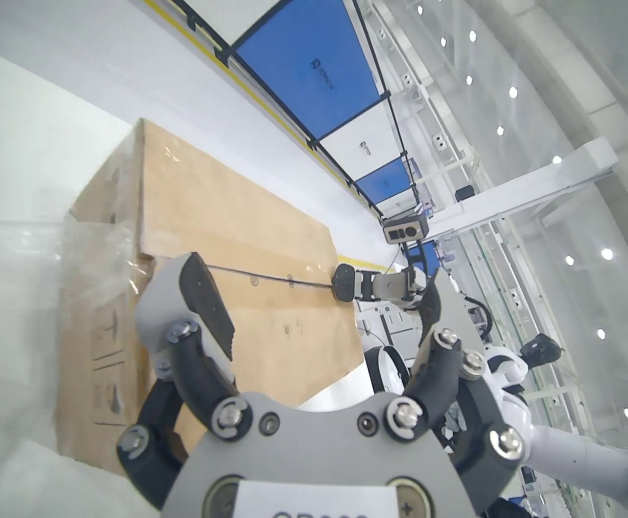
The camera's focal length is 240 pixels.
Prompt: Could you check which is nearer to the camera, the spot at pixel (557, 105) or the spot at pixel (84, 270)?
Response: The spot at pixel (84, 270)

Prompt: please estimate depth for the spot at pixel (86, 360)
A rough figure will do.
Response: 150 millimeters

Prompt: Is the spot at pixel (431, 129) further away from the camera than the spot at pixel (289, 262)?
Response: Yes

